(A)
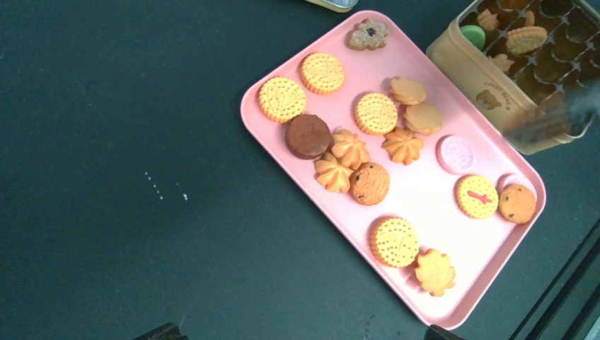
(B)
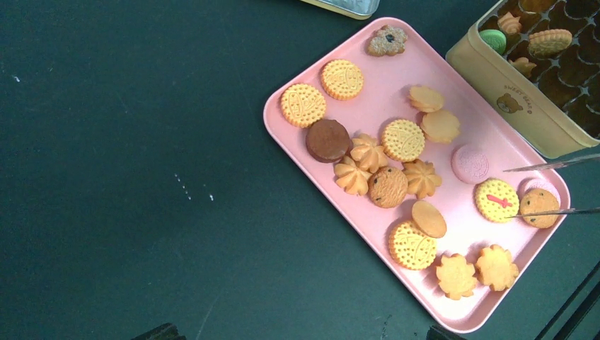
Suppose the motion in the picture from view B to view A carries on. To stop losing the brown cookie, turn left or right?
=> right
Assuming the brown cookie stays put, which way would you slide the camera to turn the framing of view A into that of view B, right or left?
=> right
